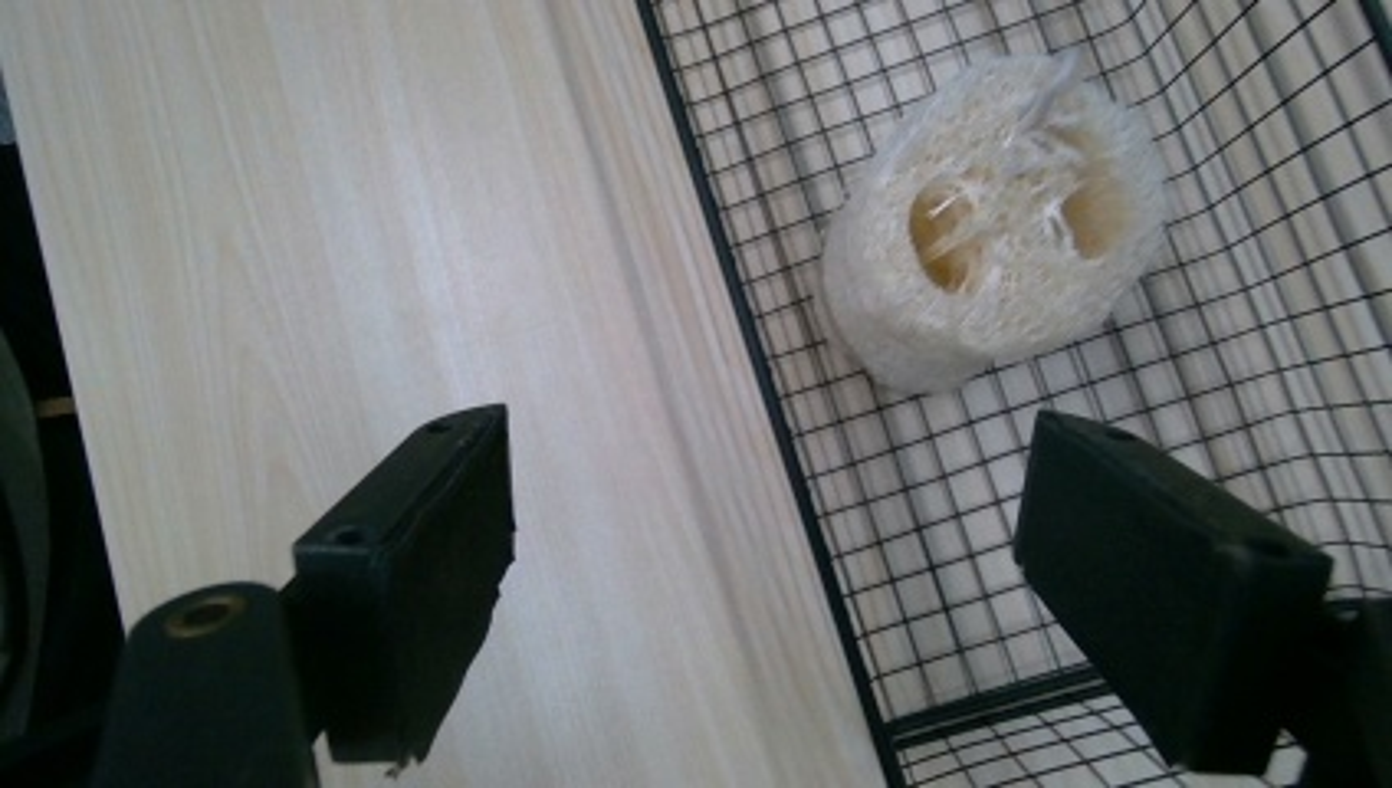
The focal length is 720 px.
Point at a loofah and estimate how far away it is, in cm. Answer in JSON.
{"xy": [993, 224], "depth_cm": 15.0}
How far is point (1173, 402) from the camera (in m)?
0.218
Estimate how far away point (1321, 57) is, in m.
0.221
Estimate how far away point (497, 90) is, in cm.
25.2
